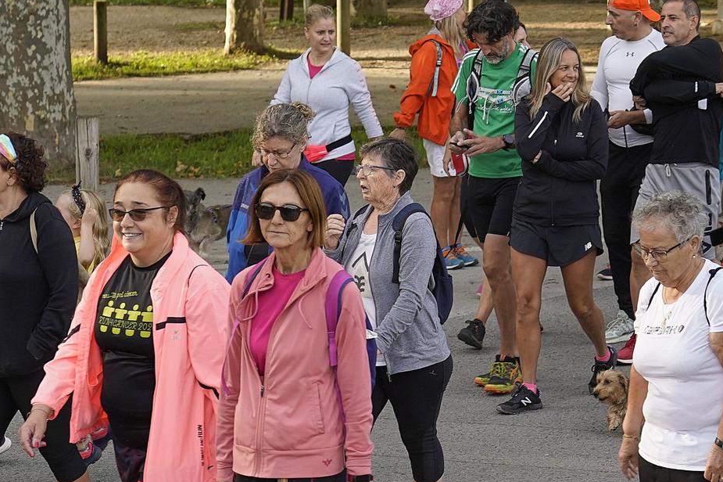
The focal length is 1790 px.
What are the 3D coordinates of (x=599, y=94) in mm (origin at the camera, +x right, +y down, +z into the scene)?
(1520, -934, 11428)

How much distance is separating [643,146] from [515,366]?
1768 mm

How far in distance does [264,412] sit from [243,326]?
0.30m

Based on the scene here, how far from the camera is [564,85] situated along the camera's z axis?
9.43m

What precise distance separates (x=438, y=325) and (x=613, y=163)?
12.6ft

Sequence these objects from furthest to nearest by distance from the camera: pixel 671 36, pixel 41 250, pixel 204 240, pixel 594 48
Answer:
pixel 594 48 > pixel 671 36 > pixel 204 240 > pixel 41 250

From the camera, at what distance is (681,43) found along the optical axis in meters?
10.8

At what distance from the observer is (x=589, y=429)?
30.8ft

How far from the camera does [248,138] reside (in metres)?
19.7

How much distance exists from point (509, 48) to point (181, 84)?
46.8 feet

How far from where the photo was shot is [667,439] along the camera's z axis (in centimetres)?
583

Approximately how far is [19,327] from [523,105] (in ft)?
11.9

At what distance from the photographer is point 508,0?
33548 mm

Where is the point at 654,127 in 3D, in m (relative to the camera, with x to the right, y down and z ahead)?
(1.76, -0.68, 10.77)

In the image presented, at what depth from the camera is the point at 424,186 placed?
54.1 feet

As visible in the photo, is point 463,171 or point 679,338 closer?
point 679,338

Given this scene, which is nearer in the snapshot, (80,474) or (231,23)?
(80,474)

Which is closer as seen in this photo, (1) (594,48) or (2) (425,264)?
(2) (425,264)

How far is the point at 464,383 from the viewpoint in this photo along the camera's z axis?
1042 centimetres

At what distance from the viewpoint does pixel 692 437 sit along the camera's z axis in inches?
228

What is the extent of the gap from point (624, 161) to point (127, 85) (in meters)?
14.5

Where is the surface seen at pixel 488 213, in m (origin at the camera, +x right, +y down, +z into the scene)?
(0.75, -0.16, 10.50)

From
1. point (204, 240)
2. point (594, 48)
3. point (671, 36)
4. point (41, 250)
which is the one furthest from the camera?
point (594, 48)
